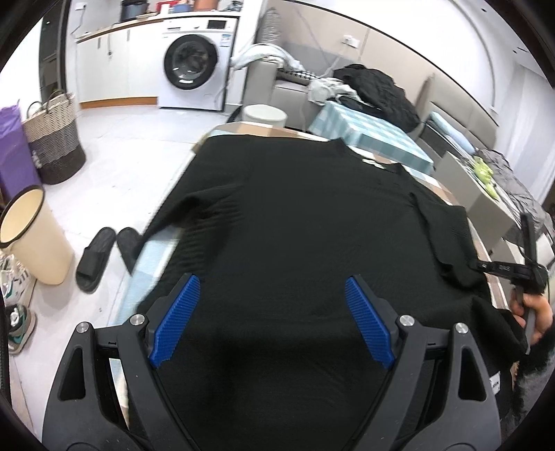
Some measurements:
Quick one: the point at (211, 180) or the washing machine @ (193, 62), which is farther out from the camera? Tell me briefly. The washing machine @ (193, 62) is deeper.
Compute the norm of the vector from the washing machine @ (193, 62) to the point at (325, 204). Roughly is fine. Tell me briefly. Around 218 centimetres, point to point.
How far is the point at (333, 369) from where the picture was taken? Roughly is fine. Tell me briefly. 16 centimetres from the camera.
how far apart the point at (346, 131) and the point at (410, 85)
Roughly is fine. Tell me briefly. Roughly 223 centimetres.
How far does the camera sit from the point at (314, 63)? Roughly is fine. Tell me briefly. The depth is 205 centimetres.
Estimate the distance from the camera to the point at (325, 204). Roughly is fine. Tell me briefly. Around 32 centimetres.
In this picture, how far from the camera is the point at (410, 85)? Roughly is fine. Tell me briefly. Its depth is about 210 centimetres.
